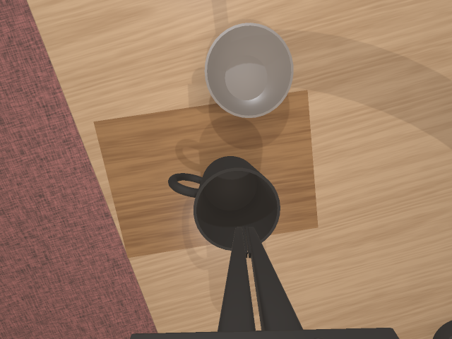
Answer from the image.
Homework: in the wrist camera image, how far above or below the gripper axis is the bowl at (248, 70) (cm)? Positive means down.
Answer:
-8.4
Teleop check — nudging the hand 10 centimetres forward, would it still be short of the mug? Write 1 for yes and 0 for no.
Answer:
1
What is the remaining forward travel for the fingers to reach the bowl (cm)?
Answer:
21.4
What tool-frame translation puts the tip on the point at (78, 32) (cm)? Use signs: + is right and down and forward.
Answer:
(-20.0, -12.9, 22.7)
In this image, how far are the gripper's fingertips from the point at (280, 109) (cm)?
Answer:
21.7
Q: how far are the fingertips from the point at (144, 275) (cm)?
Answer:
27.9
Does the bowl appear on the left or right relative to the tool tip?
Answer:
right
